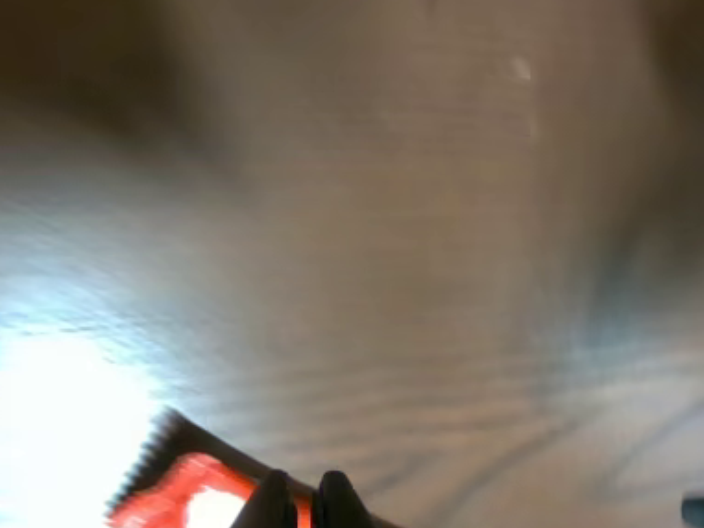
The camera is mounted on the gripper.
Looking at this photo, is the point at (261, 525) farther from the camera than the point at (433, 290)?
No.

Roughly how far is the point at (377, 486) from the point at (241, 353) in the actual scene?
Straight line: 0.079m.

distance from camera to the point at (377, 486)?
The depth is 0.205m.

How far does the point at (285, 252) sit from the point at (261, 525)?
The distance is about 0.092m.

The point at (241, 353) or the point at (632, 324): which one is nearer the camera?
The nearer one is the point at (241, 353).

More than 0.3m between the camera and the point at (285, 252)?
No.

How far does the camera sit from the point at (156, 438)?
Around 0.156m.

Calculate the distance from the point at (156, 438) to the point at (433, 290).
That's roughly 0.092m.

